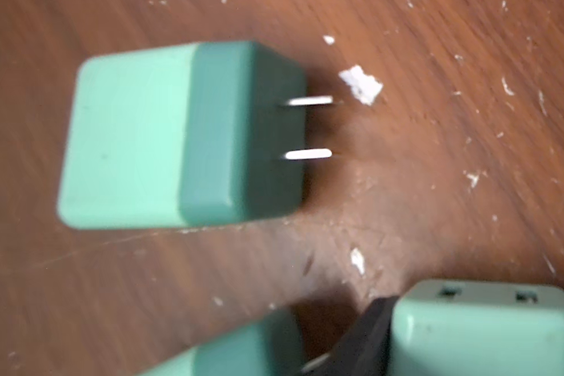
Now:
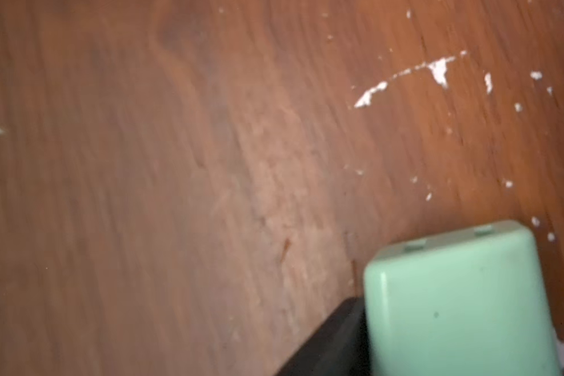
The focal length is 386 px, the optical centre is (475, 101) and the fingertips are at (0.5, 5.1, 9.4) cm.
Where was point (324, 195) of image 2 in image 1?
[138, 29]
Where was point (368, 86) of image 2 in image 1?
out of view
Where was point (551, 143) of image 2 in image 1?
out of view
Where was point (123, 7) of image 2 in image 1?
out of view
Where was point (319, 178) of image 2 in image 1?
[131, 18]
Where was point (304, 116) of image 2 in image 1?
out of view
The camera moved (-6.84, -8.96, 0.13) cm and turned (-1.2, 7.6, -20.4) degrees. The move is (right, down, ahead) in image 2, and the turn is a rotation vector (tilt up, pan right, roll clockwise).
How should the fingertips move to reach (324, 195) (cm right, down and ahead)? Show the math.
In image 1: (138, 29)
Lens distortion: small
Corrected for the turn = (138, 29) rotated by (1.2, -7.6, 20.4) degrees = (91, -129)
Disparity in y = -129 - 195 = -324 px
Pixels from centre = -129 - 101 = -230 px
Depth = (focal length * move down - pixels from centre * move ahead) / disparity = (386 * (-8.96) - (-230) * 0.13) / (-324) = (-3458.56 - (-29.9)) / (-324) = -3428.66 / (-324) = 10.6 cm
Right of the camera: about -4.2 cm
Down from the camera: about 2.4 cm
From the fingertips = (right, down, depth) - fingertips = (-4.2, 2.4, 10.6) - (0.5, 5.1, 9.4) = (-4.7, -2.7, 1.2) cm
Between the fingers? no
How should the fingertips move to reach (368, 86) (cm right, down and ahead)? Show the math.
In image 1: out of view, so can't triangulate
Estimated depth: about 11.6 cm
Right of the camera = (x - centre x) * depth / focal length = (368 - 475) * 11.6 / 386 = -3.2 cm
Down from the camera = (y - centre y) * depth / focal length = (86 - 101) * 11.6 / 386 = -0.5 cm
From the fingertips = (right, down, depth) - fingertips = (-3.2, -0.5, 11.6) - (0.5, 5.1, 9.4) = (-3.7, -5.6, 2.2) cm
Between the fingers? no
